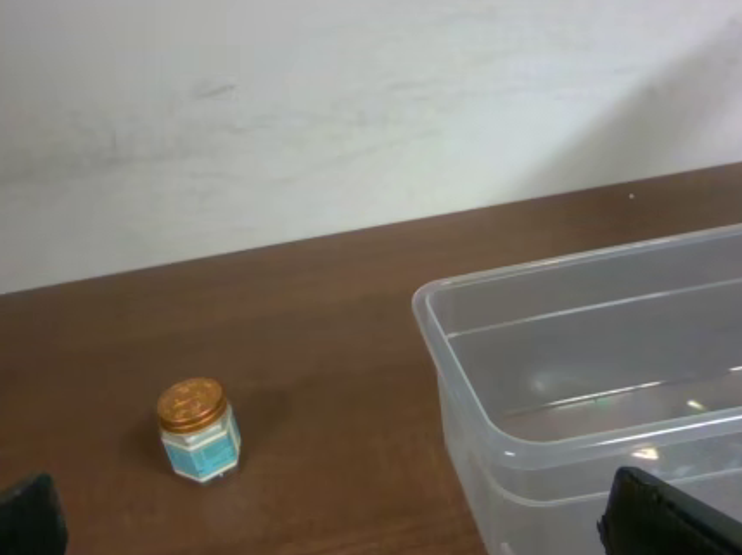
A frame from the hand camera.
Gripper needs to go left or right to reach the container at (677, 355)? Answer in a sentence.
Relative to the gripper, the container at (677, 355) is on the right.
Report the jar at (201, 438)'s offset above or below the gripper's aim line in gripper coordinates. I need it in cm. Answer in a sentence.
For the arm to point straight at the jar at (201, 438), its up/down shift in the gripper's frame is 13.6 cm down.
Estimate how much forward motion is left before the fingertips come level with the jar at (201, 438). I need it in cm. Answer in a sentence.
Ignoring sideways offset, the jar at (201, 438) is ahead of the fingertips along the gripper's pointing direction by 17.9 cm.
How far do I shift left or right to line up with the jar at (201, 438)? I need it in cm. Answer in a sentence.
Seen from the wrist camera, the jar at (201, 438) is offset from the fingertips by 7.7 cm to the left.
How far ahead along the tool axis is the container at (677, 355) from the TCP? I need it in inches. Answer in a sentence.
Looking down the gripper's axis, the fingertips are behind the container at (677, 355) by 8.7 in.
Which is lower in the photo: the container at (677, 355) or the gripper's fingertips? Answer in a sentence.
In the photo, the gripper's fingertips appear lower than the container at (677, 355).
